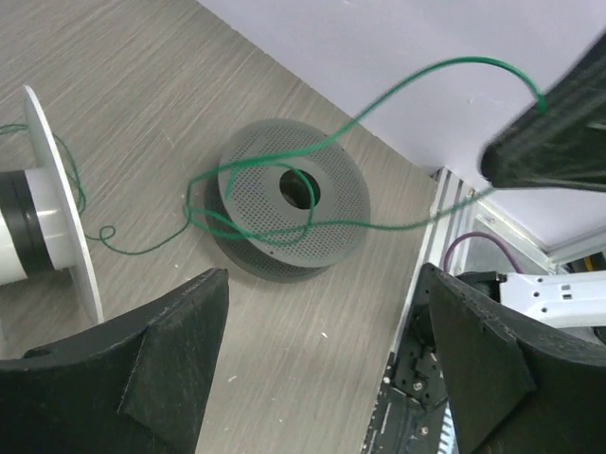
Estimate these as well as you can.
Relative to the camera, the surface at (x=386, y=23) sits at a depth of 576 millimetres.
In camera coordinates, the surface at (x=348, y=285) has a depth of 555 millimetres.
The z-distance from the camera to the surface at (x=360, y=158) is 660 millimetres.
